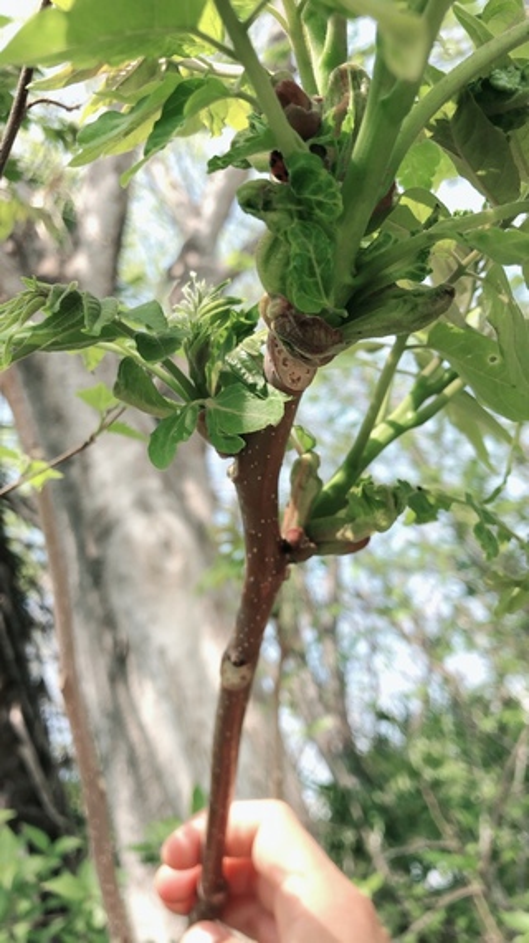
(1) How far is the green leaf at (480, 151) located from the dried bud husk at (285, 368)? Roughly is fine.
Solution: 8 cm
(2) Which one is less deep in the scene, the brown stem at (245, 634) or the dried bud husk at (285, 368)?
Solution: the dried bud husk
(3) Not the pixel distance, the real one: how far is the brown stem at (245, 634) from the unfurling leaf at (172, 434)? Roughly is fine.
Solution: 12 cm
